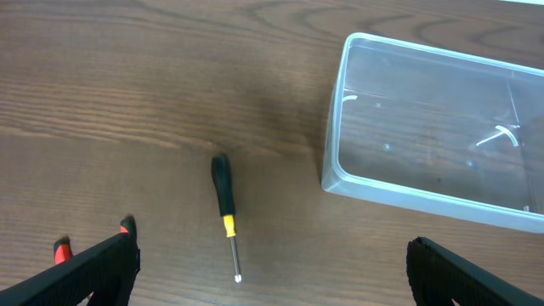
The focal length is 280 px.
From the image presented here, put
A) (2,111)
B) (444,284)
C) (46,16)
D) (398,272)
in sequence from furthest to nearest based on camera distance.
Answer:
(46,16)
(2,111)
(398,272)
(444,284)

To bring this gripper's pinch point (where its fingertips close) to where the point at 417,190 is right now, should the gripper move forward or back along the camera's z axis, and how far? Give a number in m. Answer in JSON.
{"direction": "forward", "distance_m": 0.164}

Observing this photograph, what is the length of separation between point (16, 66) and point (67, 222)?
0.811 feet

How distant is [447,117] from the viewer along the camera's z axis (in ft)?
1.331

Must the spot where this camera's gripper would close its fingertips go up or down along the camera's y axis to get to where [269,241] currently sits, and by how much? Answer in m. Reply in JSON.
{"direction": "down", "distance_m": 0.071}

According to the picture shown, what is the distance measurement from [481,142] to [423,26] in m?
0.223

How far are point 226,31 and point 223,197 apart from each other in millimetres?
269

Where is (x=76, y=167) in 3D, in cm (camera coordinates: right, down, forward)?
(-24.7, 1.8, 34.1)

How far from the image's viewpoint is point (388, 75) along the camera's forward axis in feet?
1.234

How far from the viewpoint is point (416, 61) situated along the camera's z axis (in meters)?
0.343

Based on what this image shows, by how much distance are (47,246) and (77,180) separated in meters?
0.079

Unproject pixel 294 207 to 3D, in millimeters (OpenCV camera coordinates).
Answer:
(26, 67, 344)

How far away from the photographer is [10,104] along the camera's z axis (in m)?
0.365

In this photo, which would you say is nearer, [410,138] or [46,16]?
[410,138]

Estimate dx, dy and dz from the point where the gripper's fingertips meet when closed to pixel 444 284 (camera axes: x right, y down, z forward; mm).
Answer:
(48, 2, -20)

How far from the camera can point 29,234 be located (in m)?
0.310

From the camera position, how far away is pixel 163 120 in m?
0.374

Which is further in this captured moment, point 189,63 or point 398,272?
point 189,63

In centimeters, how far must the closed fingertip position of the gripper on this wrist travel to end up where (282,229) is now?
24.5

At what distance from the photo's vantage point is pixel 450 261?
74 millimetres

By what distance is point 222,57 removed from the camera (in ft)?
1.375

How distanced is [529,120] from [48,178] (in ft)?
2.137

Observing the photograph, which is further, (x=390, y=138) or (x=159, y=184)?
(x=390, y=138)

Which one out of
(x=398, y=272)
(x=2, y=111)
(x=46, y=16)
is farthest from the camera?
(x=46, y=16)

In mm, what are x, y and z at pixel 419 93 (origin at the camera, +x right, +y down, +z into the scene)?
(214, -89, 403)

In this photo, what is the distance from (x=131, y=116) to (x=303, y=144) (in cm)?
23.7

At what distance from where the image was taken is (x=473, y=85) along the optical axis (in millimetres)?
370
